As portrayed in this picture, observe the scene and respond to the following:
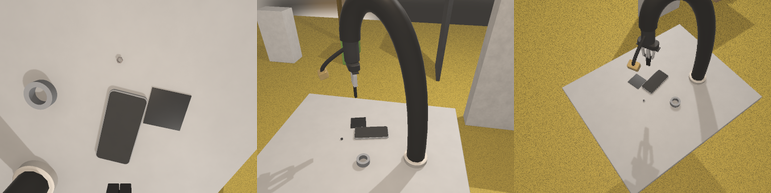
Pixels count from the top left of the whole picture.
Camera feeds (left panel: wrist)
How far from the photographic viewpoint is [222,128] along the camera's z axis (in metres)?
0.311

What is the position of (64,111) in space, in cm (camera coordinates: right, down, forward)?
(-12.2, 2.9, 31.8)

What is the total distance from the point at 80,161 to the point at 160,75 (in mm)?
241

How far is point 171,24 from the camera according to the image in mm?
263

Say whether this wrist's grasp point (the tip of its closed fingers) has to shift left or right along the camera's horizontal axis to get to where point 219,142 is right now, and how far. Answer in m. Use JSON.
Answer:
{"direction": "right", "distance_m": 0.181}

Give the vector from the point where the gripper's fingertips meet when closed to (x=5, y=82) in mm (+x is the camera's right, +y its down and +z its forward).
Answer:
(-219, -94, 183)

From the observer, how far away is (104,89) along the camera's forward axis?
0.987 feet

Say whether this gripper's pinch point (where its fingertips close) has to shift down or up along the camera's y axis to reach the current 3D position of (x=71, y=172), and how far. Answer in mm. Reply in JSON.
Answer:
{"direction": "down", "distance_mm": 96}

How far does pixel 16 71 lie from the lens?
29.9 centimetres

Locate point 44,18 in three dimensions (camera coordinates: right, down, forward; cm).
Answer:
(-13.6, -12.5, 27.0)

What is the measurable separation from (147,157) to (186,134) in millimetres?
90

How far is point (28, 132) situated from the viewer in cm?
33.6

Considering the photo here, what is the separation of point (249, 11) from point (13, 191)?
0.485m

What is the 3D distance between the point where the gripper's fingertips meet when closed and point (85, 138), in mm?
226

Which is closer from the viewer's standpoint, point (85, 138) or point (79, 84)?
point (79, 84)

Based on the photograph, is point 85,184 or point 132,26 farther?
point 85,184

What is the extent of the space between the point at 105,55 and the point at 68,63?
0.066m

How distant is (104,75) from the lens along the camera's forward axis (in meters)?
0.293

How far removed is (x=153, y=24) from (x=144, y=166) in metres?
0.273

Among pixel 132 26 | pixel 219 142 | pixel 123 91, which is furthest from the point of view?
pixel 219 142

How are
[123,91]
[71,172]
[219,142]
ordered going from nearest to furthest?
[123,91], [219,142], [71,172]

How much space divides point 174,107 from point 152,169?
0.142 m

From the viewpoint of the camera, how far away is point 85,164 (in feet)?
1.155

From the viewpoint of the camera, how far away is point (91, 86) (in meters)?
0.300

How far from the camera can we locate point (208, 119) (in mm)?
308

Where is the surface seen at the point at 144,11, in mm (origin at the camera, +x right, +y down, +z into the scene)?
(25, -132, 259)
